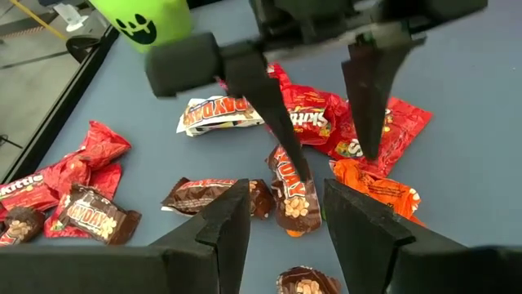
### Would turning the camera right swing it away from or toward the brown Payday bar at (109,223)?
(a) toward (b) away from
(b)

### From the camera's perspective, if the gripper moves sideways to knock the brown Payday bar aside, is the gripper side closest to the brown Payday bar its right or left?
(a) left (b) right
(a)

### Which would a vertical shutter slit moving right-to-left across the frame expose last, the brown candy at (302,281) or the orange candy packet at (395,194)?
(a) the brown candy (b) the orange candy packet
(a)

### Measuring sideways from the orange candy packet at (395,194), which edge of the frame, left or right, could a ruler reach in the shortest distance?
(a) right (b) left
(a)

